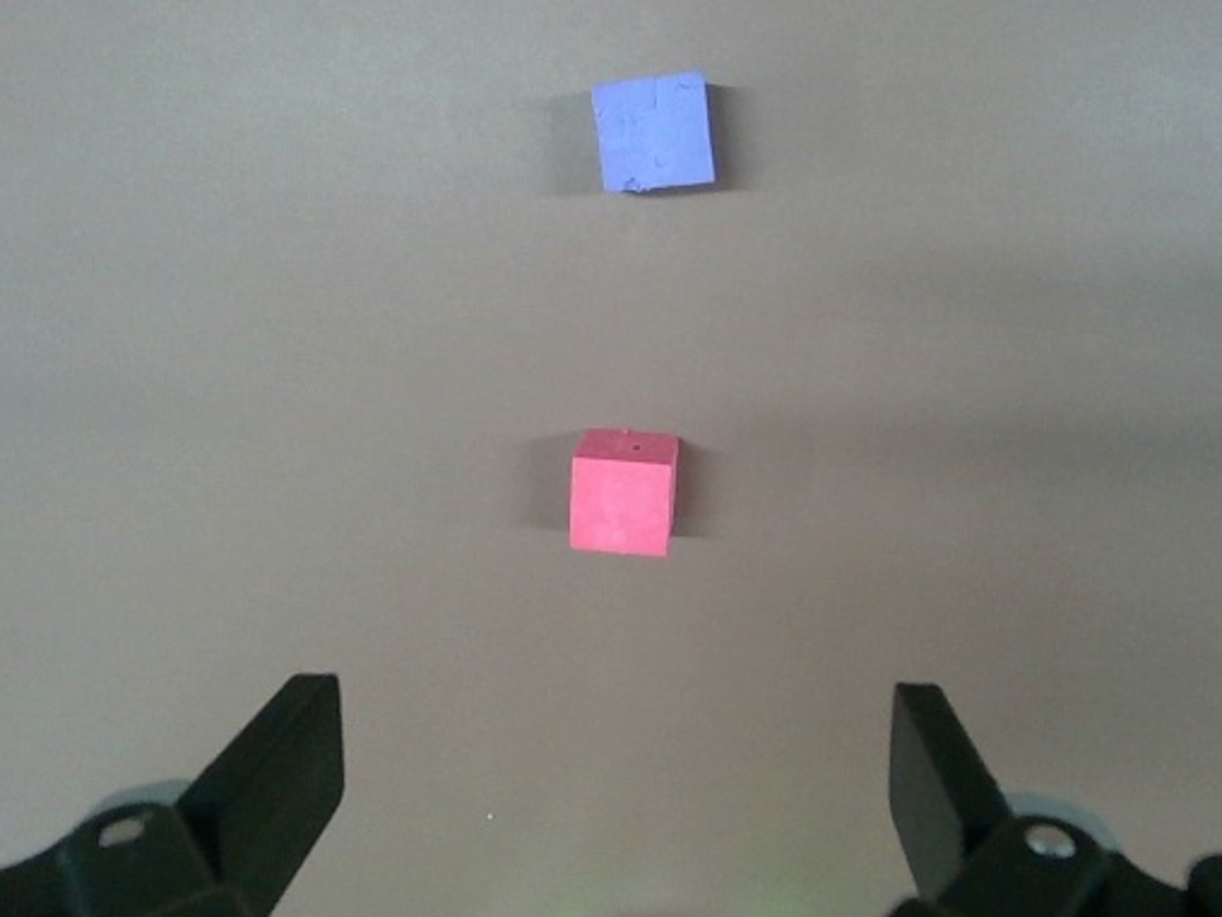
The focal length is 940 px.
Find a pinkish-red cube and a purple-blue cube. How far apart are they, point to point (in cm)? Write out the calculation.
Pinkish-red cube: at (624, 492), depth ≈ 55.7 cm
Purple-blue cube: at (653, 131), depth ≈ 50.8 cm
Gap across the image ≈ 20.3 cm
Depth gap = 55.7 − 50.8 = 4.9 cm
Straight-line distance = √(gap across the image² + depth gap²) = √(20.3² + 4.9²) = 20.9 cm
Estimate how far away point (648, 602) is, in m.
0.635
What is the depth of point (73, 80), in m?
0.576
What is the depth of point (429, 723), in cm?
66.6
